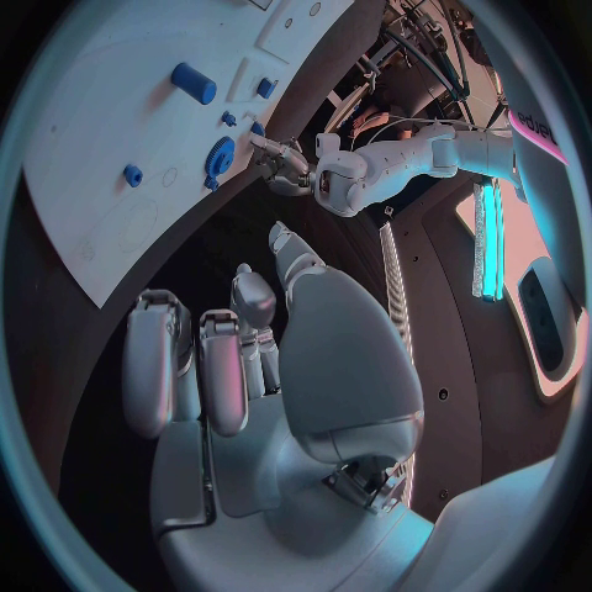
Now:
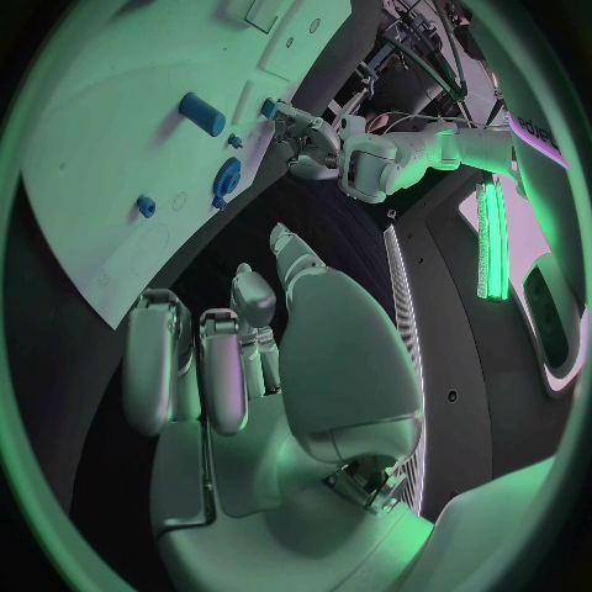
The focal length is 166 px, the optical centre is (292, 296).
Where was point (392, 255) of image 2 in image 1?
[388, 253]
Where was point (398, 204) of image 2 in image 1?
[393, 203]
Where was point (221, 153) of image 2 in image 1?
[214, 130]
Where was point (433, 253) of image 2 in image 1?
[428, 252]
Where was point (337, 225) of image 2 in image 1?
[333, 218]
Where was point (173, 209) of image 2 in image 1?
[162, 184]
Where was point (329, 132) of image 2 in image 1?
moved
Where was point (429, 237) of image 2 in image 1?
[425, 236]
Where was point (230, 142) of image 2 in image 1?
[223, 120]
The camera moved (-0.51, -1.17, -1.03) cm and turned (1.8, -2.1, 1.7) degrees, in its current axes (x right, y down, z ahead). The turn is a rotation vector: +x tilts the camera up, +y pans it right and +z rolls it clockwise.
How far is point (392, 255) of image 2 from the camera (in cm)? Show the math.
Same point in image 1: (388, 253)
Lens distortion: too large to triangulate
Depth ≈ 221.2 cm
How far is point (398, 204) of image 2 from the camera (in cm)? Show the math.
Same point in image 1: (393, 203)
Lens distortion: too large to triangulate
Depth ≈ 244.0 cm
